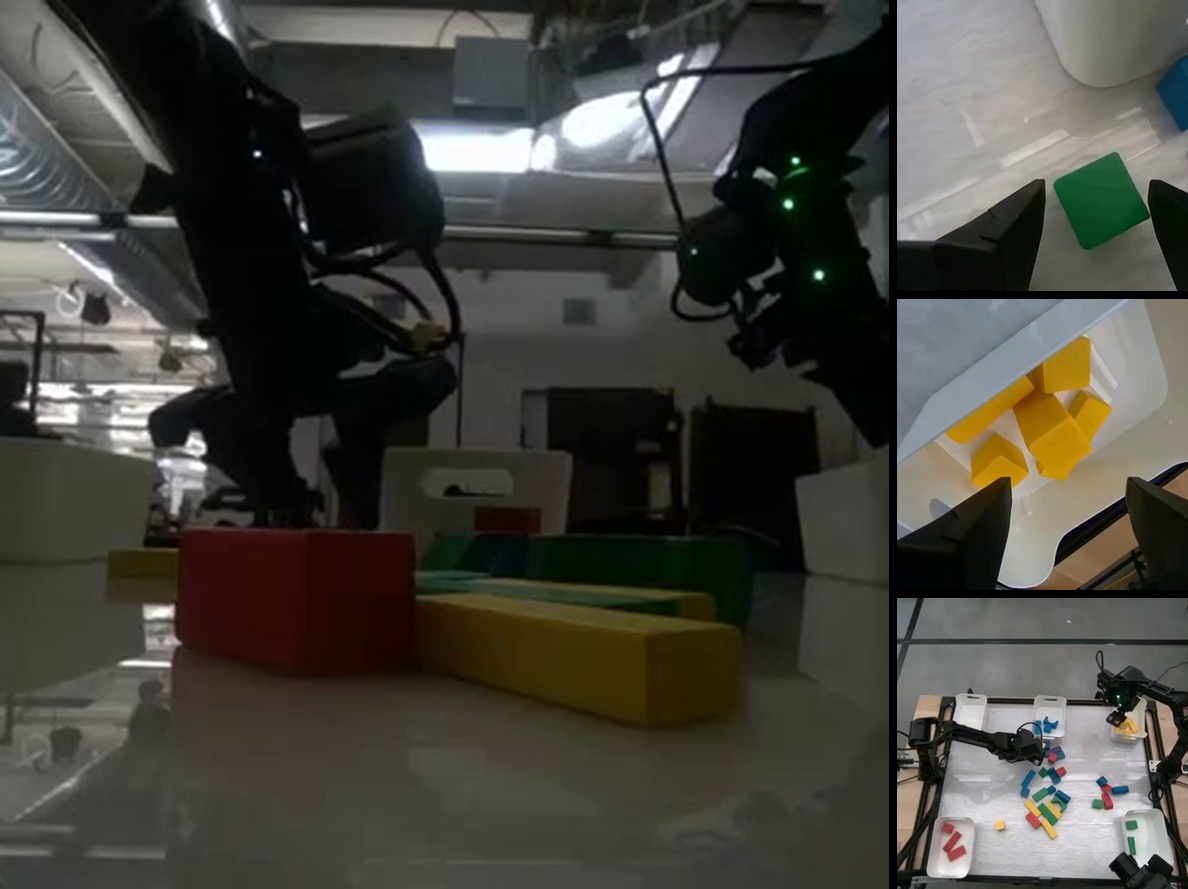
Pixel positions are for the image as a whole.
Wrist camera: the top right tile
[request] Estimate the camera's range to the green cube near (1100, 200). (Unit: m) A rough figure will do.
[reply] About 0.10 m
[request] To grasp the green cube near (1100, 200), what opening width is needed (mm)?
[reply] About 30 mm
